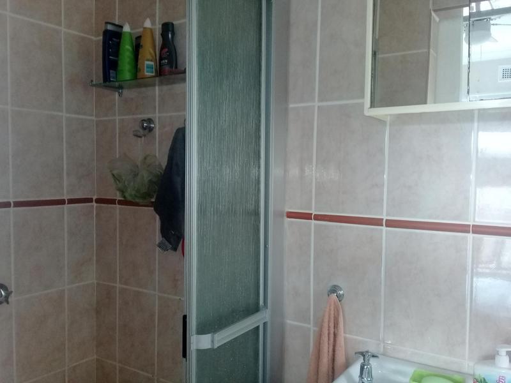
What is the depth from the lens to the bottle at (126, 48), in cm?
154.8
